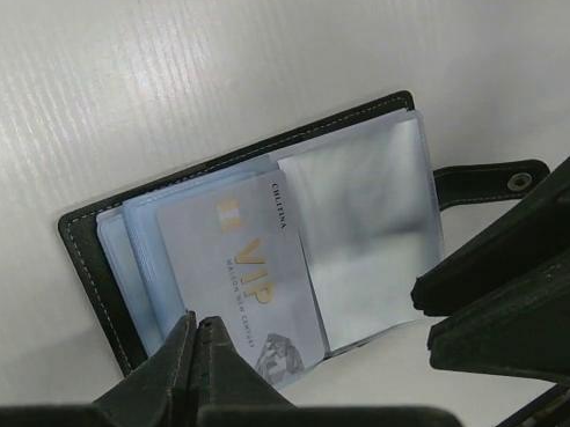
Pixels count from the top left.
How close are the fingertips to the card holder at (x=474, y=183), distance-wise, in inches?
6 inches

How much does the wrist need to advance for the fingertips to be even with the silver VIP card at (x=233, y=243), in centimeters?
4 centimeters

